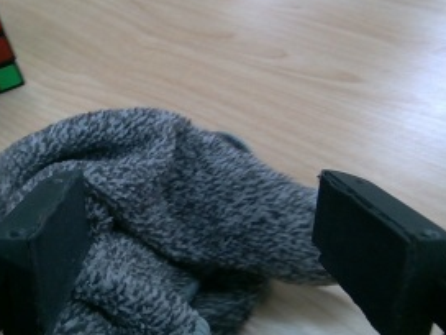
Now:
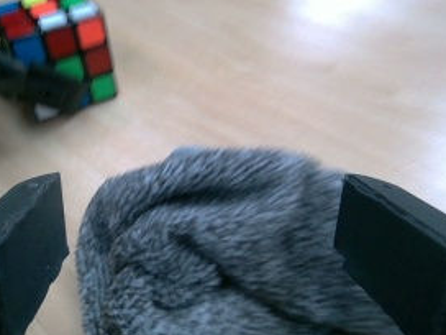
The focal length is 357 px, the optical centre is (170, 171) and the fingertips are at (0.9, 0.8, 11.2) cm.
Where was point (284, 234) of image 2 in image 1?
[165, 184]
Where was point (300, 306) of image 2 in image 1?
[180, 248]
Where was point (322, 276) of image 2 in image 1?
[195, 221]
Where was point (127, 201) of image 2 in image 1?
[15, 163]
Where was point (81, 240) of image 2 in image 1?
out of view
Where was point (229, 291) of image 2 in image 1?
[120, 235]
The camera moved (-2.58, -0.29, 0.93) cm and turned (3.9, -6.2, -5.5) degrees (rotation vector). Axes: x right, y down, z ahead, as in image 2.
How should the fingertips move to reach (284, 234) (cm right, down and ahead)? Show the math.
Same point in image 1: (165, 184)
Lens distortion: small
With the camera's turn undone = (165, 184) rotated by (-3.9, 6.2, 5.5) degrees = (201, 210)
Parallax in x = 201 − 284 = -83 px
Pixels from centre = 201 − 170 = 31 px
Depth = (focal length × move right − pixels from centre × move ahead) ÷ parallax = (357 × (-2.58) − 31 × 0.93) ÷ (-83) = (-921.06 − 28.83) ÷ (-83) = -949.89 ÷ (-83) = 11.4 cm
Right of the camera = (x − centre x) × depth ÷ focal length = (284 − 170) × 11.4 ÷ 357 = 3.6 cm
Down from the camera = (y − centre y) × depth ÷ focal length = (234 − 171) × 11.4 ÷ 357 = 2.0 cm
Offset = (right, down, depth) − fingertips = (3.6, 2.0, 11.4) − (0.9, 0.8, 11.2) = (2.7, 1.2, 0.2) cm
Between the fingers? maybe
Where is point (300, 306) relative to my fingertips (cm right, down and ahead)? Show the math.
Same point in image 1: (180, 248)
Lens distortion: small
With the camera's turn undone = (180, 248) rotated by (-3.9, 6.2, 5.5) degrees = (211, 277)
Parallax in x = 211 − 300 = -89 px
Pixels from centre = 211 − 170 = 41 px
Depth = (focal length × move right − pixels from centre × move ahead) ÷ parallax = (357 × (-2.58) − 41 × 0.93) ÷ (-89) = (-921.06 − 38.13) ÷ (-89) = -959.19 ÷ (-89) = 10.8 cm
Right of the camera = (x − centre x) × depth ÷ focal length = (300 − 170) × 10.8 ÷ 357 = 3.9 cm
Down from the camera = (y − centre y) × depth ÷ focal length = (306 − 171) × 10.8 ÷ 357 = 4.1 cm
Offset = (right, down, depth) − fingertips = (3.9, 4.1, 10.8) − (0.9, 0.8, 11.2) = (3.0, 3.3, -0.4) cm
Between the fingers? no
